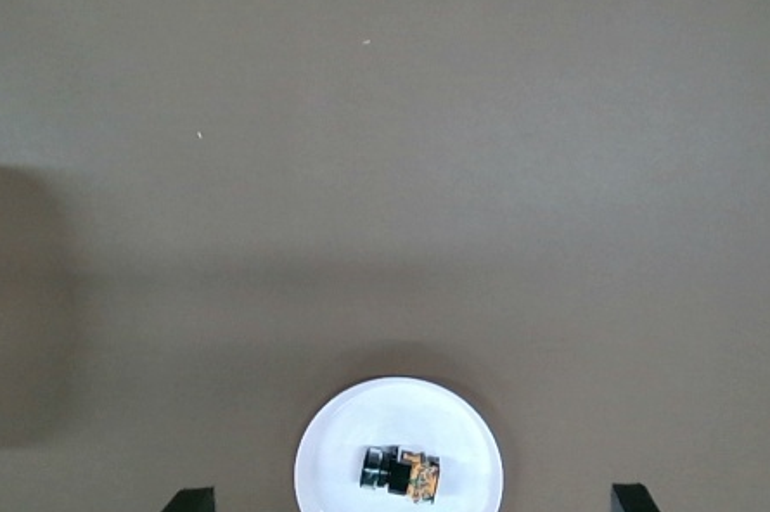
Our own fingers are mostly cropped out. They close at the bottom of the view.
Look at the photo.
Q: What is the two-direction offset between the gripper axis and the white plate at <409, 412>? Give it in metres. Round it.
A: 0.03 metres to the left, 0.13 metres down
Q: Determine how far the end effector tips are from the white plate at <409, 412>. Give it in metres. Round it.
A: 0.44 metres
